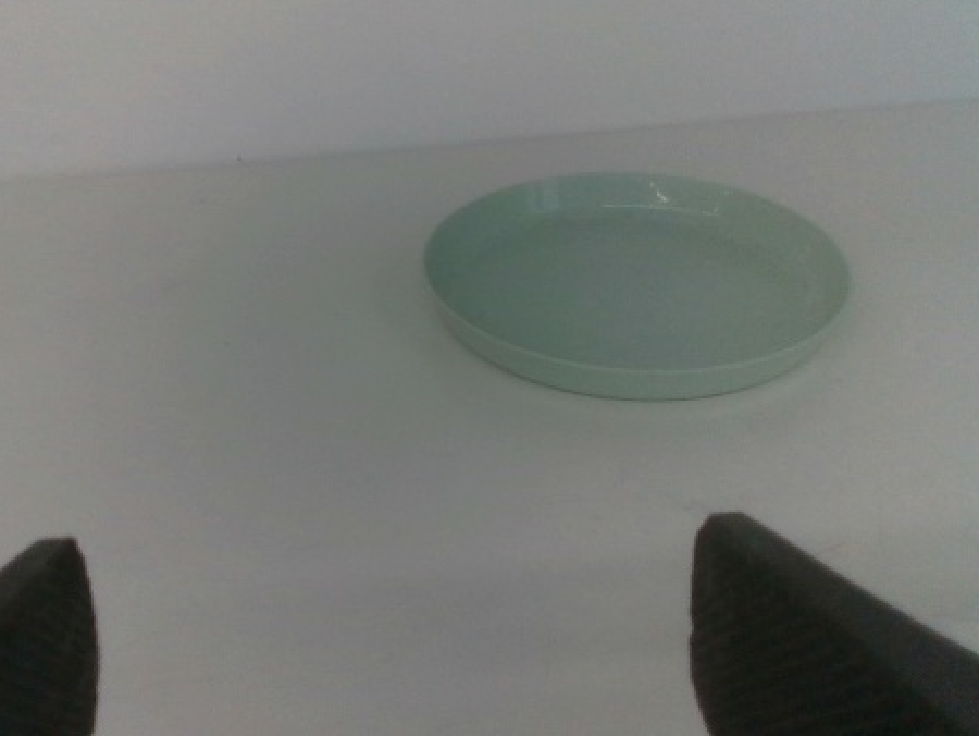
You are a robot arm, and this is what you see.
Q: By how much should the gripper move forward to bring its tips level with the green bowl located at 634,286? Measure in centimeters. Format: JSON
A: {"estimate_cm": 34.1}
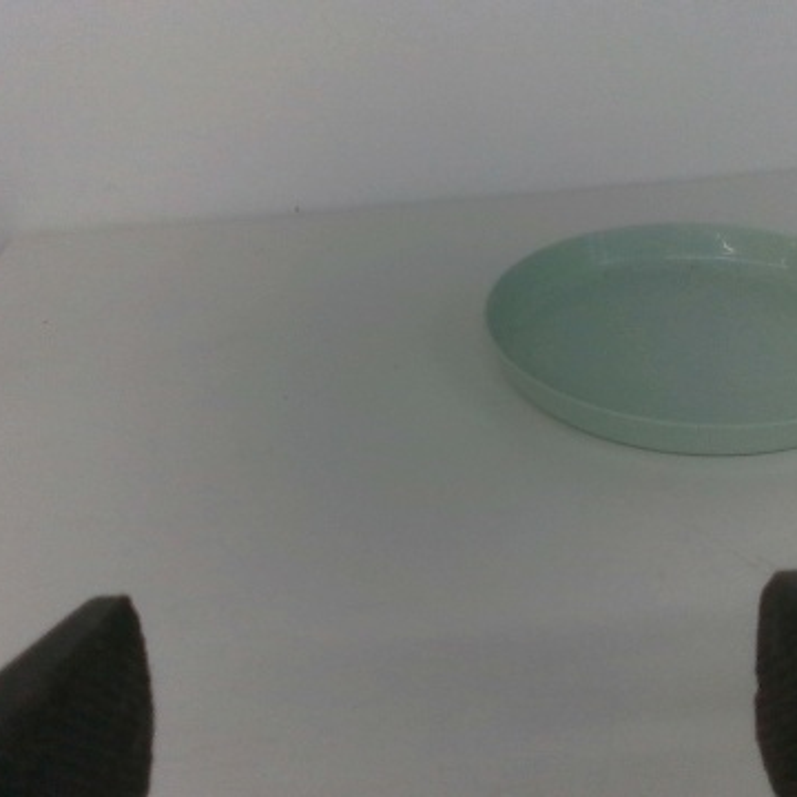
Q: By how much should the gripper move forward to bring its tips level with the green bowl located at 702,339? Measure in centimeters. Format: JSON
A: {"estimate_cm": 33.9}
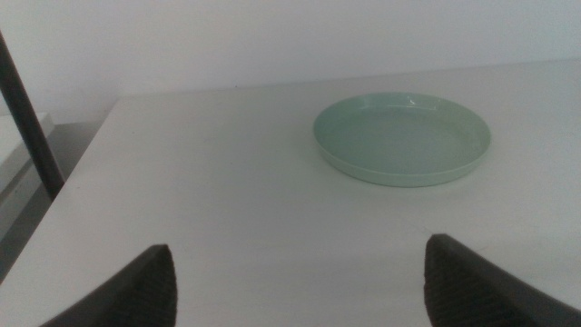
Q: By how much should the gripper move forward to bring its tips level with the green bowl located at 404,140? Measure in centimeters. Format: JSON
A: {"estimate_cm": 34.0}
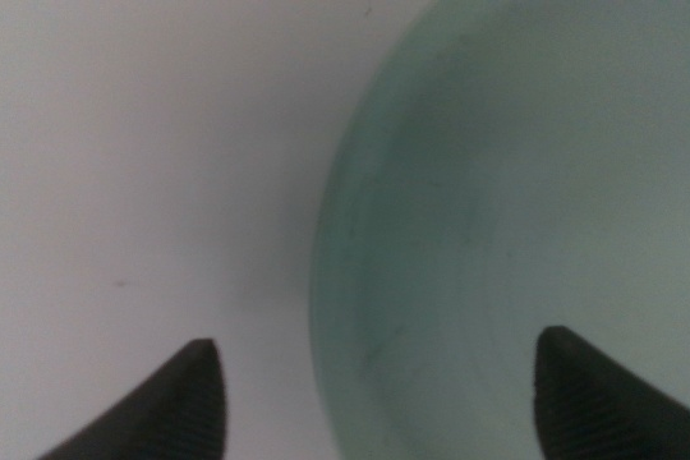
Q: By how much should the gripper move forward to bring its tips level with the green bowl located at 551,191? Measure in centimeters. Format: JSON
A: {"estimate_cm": 5.9}
